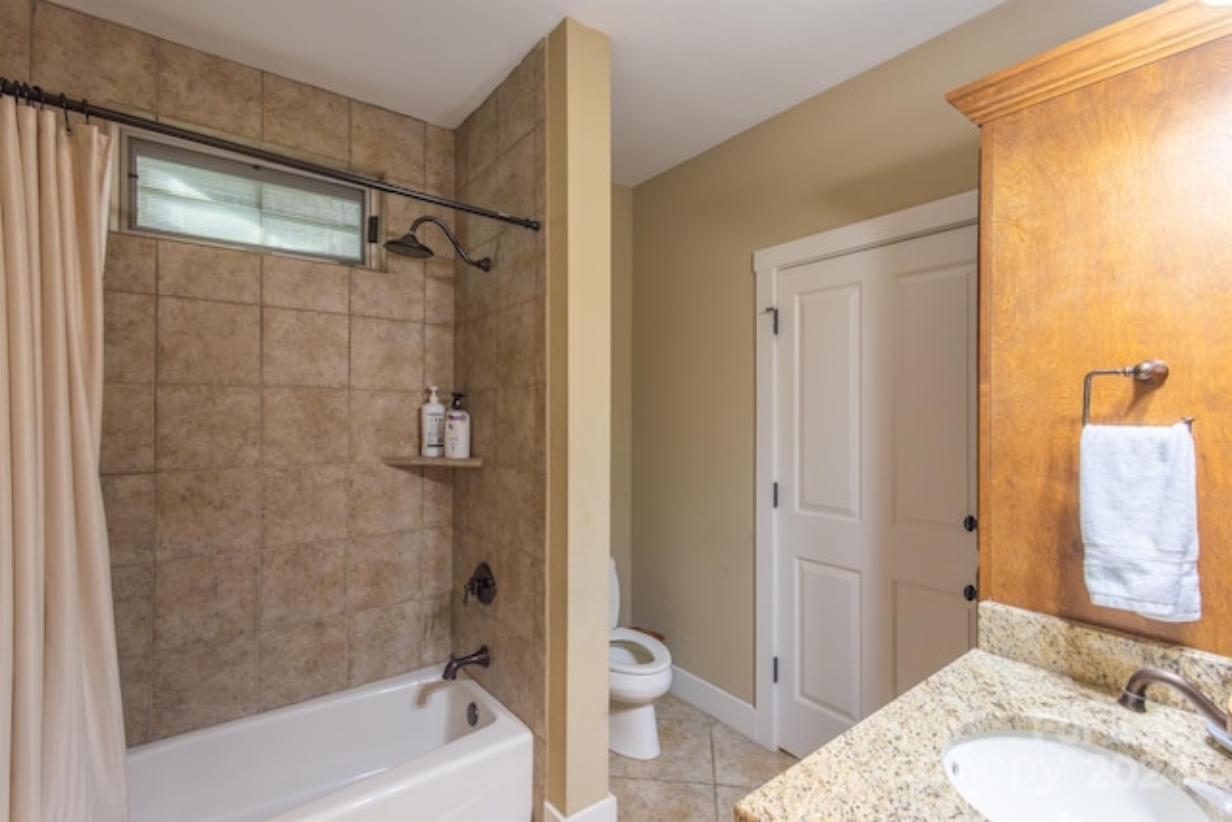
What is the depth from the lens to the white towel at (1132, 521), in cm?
101.6
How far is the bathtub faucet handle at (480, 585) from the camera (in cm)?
207.6
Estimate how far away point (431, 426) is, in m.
2.186
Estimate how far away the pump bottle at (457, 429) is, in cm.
213.7
